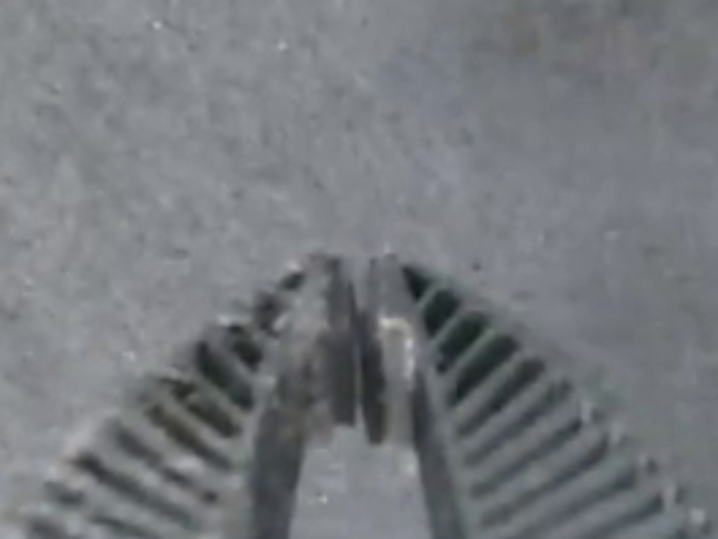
Tell me by how much the spot at pixel [319, 502] is farther from the camera than the spot at pixel [150, 447]. No need to be exact. Say it as you would aloud. Three inches.
